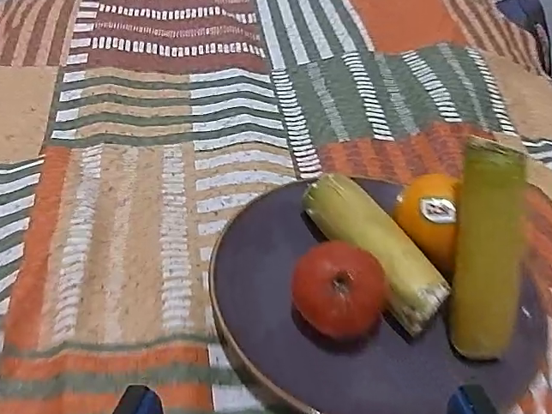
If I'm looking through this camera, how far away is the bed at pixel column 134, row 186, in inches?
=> 14 inches
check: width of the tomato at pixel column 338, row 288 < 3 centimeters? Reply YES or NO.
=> NO
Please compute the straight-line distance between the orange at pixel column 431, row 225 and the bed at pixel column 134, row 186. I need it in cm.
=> 21 centimeters
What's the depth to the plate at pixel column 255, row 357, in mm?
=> 243 millimeters
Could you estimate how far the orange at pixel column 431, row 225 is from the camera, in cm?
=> 28 centimeters
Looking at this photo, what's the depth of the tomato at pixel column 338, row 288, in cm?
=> 25 centimeters
